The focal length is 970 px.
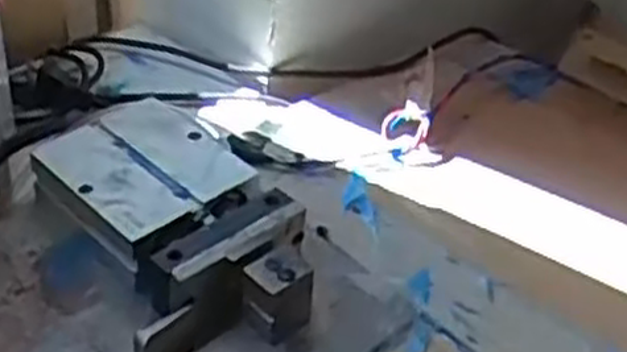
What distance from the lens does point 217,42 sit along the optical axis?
0.786 m

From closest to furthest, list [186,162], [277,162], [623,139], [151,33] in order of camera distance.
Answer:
[186,162] < [277,162] < [623,139] < [151,33]

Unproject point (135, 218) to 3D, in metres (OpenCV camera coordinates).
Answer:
(-0.101, 0.024, 0.546)

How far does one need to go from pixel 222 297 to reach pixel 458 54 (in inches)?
13.48

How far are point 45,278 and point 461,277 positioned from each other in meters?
0.246

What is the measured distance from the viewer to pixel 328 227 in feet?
2.014

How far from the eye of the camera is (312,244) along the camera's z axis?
597mm

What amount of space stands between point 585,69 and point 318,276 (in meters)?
0.330

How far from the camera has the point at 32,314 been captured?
540 millimetres

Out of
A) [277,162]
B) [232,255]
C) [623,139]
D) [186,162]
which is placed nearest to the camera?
[232,255]

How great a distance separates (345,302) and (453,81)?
24.1cm

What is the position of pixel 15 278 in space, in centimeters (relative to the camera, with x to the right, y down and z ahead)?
(-17.4, 6.0, 55.8)

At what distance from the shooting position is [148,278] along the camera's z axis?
0.546 meters

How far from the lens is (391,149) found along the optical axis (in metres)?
0.683

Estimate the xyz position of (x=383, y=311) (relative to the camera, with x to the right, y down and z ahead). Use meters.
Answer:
(0.039, 0.077, 0.557)

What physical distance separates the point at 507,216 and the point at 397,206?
94 mm

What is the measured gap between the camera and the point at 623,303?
1.937ft

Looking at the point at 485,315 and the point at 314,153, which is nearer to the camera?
the point at 485,315

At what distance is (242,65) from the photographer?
2.483 ft

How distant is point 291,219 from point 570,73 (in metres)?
0.332

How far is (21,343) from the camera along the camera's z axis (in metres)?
0.522

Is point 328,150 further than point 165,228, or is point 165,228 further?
point 328,150

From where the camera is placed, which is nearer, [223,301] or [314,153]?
[223,301]
